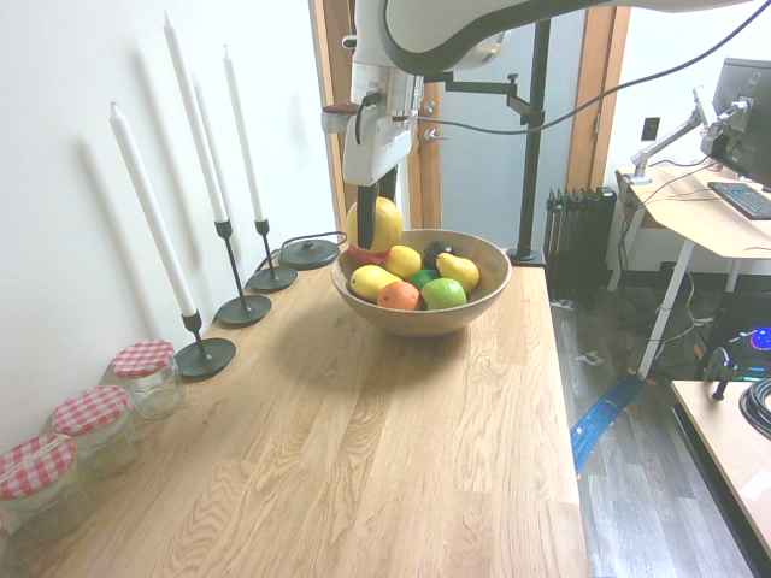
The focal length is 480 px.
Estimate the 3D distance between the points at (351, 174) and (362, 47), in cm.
14.6
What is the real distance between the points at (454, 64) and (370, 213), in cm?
21.8
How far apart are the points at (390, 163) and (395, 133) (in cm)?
4.0
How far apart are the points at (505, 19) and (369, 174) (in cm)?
20.8
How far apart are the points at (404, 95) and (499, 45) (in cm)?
11.7
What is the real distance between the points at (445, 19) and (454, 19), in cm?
0.8
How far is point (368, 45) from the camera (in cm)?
54.0
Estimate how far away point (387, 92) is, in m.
0.553
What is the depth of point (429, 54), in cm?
43.2
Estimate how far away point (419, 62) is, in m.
0.442
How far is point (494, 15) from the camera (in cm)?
40.2
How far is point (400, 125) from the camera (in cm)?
63.4
